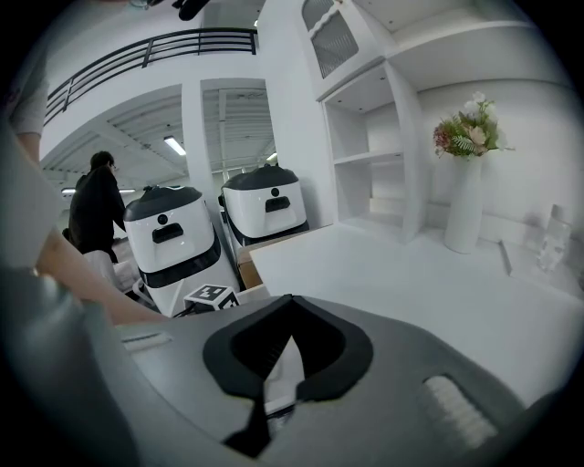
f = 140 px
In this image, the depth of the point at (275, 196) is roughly 0.800 m.
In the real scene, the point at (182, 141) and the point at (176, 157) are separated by 1.074 m, point to point.
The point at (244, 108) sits 1.918 m from the camera.
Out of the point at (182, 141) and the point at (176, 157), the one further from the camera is the point at (176, 157).
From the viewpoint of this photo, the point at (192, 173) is 1.137 m away.
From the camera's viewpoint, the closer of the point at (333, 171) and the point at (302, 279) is the point at (302, 279).
